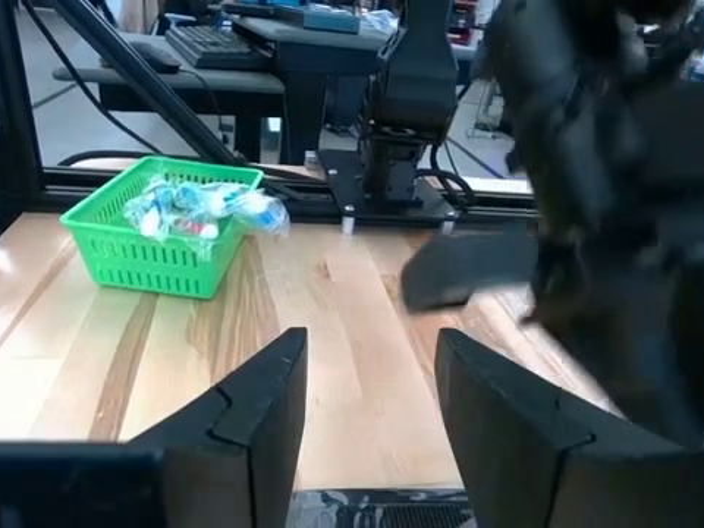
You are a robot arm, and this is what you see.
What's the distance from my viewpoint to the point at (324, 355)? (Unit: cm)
It's roughly 31.4 cm from the lens.
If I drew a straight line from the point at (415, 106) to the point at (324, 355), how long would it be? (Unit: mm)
Just about 248 mm.
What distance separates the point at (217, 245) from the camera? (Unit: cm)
The depth is 32.3 cm.
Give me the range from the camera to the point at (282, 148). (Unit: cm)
It's roughly 88.9 cm from the lens.
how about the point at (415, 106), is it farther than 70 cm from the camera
no
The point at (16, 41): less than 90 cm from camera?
yes
